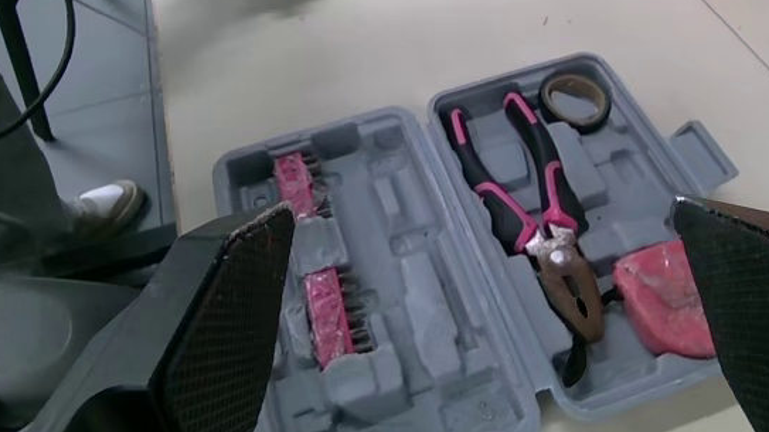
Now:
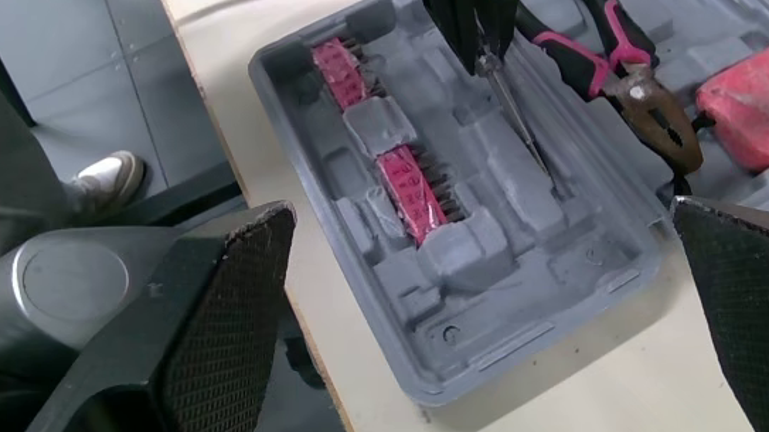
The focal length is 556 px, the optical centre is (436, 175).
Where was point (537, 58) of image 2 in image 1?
[473, 207]
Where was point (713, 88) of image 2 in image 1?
[626, 265]
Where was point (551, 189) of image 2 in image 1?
[456, 337]
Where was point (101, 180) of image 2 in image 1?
[99, 205]
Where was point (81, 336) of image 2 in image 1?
[8, 386]
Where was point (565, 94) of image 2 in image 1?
[491, 246]
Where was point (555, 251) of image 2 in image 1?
[451, 397]
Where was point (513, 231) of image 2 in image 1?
[414, 370]
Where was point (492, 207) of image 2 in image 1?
[399, 343]
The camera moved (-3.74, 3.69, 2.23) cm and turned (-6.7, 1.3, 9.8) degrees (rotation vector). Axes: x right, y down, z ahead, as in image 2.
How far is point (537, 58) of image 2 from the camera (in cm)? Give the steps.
Match in image 1: (473, 207)
Lens distortion: small
Corrected for the turn = (473, 207) rotated by (6.7, -1.3, -9.8) degrees = (460, 137)
Shift in y = 137 - 58 = 79 px
Pixels from centre = 137 - 175 = -38 px
Depth = (focal length * move down - pixels from centre * move ahead) / shift = (556 * 3.69 - (-38) * 2.23) / 79 = (2051.64 - (-84.74)) / 79 = 2136.38 / 79 = 27.0 cm
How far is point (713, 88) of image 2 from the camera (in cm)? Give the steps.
Match in image 1: (626, 265)
Lens distortion: small
Corrected for the turn = (626, 265) rotated by (6.7, -1.3, -9.8) degrees = (617, 167)
Shift in x = 617 - 713 = -96 px
Pixels from centre = 617 - 436 = 181 px
Depth = (focal length * move right - pixels from centre * move ahead) / shift = (556 * (-3.74) - 181 * 2.23) / (-96) = (-2079.44 - 403.63) / (-96) = -2483.07 / (-96) = 25.9 cm
